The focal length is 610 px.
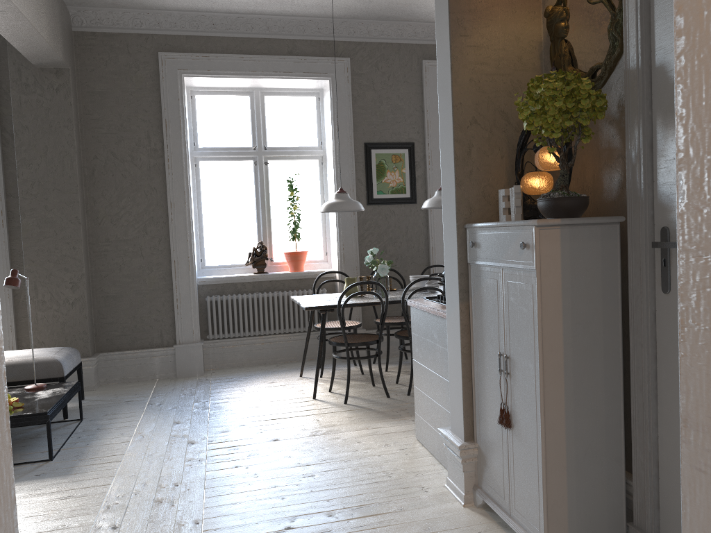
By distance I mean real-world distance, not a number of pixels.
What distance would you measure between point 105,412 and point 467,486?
121 inches

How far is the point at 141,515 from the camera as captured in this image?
286 centimetres

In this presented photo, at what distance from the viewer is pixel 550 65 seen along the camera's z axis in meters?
2.76

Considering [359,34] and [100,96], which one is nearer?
[100,96]

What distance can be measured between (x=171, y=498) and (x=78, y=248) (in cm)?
304

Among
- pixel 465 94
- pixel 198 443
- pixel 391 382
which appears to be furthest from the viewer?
pixel 391 382

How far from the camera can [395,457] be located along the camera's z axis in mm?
3461

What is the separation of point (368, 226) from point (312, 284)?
820mm

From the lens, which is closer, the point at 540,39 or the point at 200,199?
the point at 540,39

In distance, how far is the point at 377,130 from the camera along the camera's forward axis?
241 inches

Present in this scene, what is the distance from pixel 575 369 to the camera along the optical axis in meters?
2.23

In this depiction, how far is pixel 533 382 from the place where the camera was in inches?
88.8

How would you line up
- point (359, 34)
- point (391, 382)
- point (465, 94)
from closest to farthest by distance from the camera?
point (465, 94)
point (391, 382)
point (359, 34)

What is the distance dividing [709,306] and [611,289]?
55.4 inches

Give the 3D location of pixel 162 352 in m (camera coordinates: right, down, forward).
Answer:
(-2.01, 0.79, 5.65)

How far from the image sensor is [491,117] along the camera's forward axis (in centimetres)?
280

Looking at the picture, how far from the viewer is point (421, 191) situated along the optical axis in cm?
627

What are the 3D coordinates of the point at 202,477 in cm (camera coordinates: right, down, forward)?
(-96, 113, 328)

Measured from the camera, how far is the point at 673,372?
6.91ft

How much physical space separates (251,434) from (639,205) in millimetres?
2837

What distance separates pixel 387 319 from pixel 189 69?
9.60 feet

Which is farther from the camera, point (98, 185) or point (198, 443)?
point (98, 185)

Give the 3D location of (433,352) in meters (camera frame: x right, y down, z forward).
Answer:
(0.28, 0.47, 3.34)
